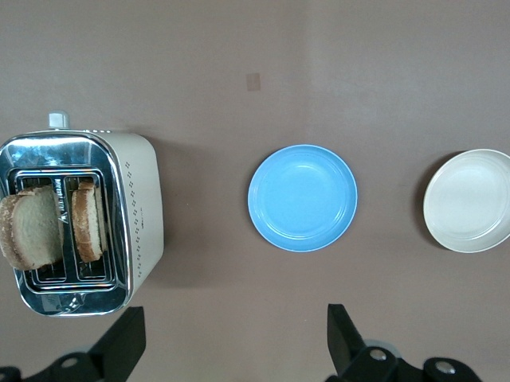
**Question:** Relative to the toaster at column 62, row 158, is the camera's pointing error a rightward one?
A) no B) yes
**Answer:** B) yes

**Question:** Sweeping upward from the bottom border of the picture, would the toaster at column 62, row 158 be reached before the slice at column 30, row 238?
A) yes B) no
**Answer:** B) no

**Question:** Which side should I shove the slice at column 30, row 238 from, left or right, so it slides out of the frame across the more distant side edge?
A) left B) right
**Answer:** A) left

